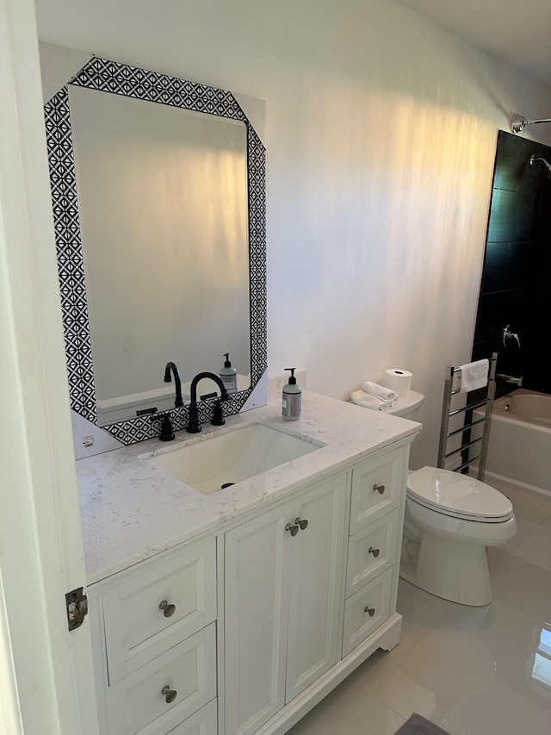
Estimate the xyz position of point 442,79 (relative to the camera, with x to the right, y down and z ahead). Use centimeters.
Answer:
(83, -143, 258)

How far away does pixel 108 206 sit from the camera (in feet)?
4.83

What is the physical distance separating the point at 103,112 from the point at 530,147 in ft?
9.68

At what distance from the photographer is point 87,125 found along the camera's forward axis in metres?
1.40

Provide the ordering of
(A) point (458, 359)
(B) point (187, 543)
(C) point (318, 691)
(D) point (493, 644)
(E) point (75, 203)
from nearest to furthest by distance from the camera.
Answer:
(B) point (187, 543) → (E) point (75, 203) → (C) point (318, 691) → (D) point (493, 644) → (A) point (458, 359)

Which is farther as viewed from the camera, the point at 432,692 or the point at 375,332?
the point at 375,332

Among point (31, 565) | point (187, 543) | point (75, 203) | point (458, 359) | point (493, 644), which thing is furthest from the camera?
point (458, 359)

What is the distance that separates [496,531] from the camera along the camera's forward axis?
7.07 ft

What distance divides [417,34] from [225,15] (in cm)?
115

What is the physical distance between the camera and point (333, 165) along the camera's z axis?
7.04 ft

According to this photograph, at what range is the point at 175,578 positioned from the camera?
117 centimetres

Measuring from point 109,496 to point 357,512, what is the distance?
79 centimetres

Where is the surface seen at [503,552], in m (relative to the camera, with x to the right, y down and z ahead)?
(1.17, 0.95, 2.66)

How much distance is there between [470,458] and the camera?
11.4ft

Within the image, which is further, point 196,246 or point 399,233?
point 399,233

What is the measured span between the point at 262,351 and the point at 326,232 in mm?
613

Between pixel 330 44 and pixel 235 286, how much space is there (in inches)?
40.8

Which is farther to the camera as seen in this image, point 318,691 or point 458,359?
point 458,359

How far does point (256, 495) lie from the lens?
1306mm

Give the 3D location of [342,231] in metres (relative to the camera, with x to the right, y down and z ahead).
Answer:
(0.29, -0.59, 2.26)

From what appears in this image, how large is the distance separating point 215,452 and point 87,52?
1.21 meters

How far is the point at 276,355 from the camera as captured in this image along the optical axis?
6.93ft

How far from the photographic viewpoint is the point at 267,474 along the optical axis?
1.42 meters
